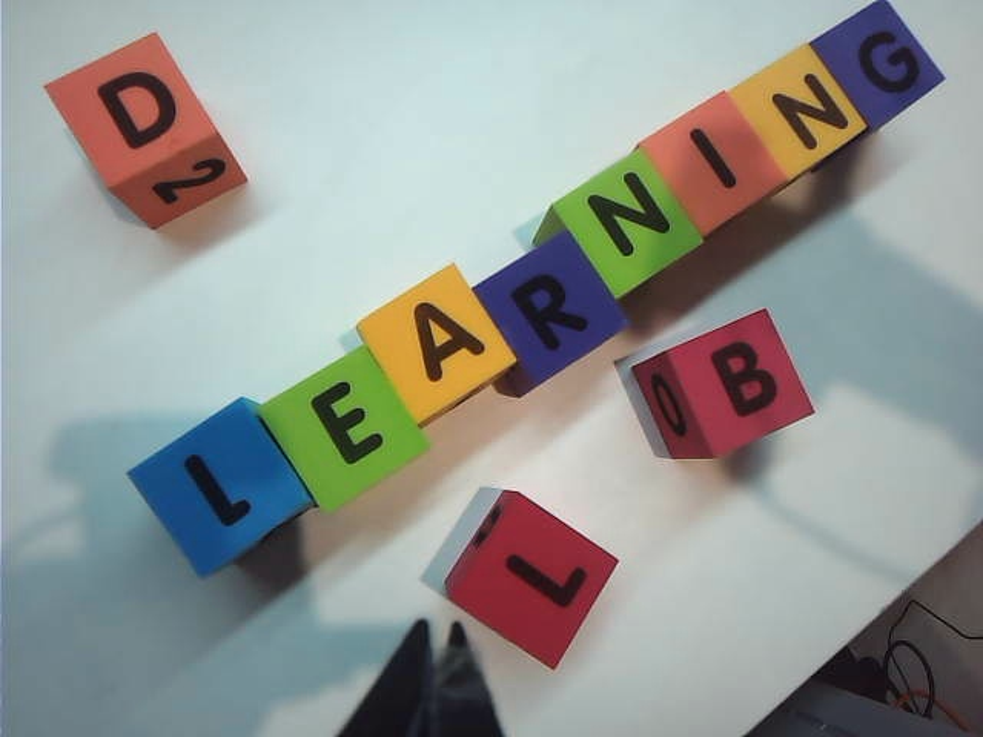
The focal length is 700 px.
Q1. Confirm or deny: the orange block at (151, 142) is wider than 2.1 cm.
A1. yep

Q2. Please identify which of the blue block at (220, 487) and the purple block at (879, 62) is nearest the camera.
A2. The blue block is closer.

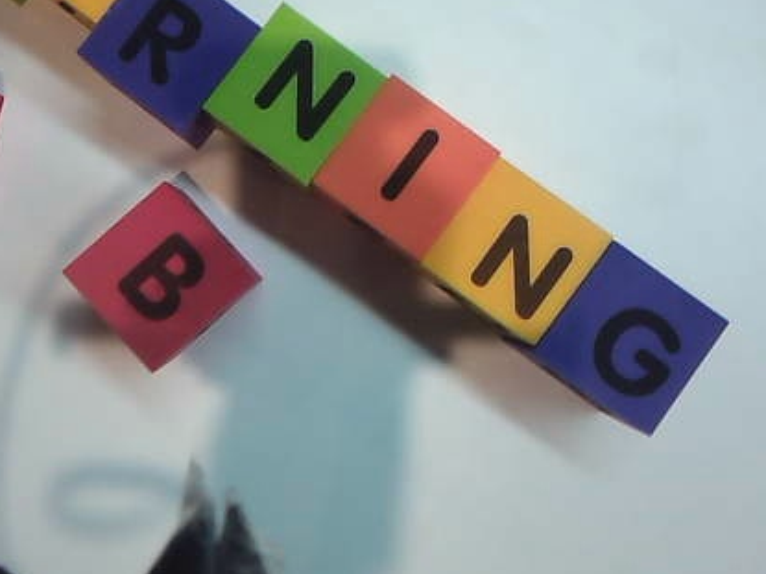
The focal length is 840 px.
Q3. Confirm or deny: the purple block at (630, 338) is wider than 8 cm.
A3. nope

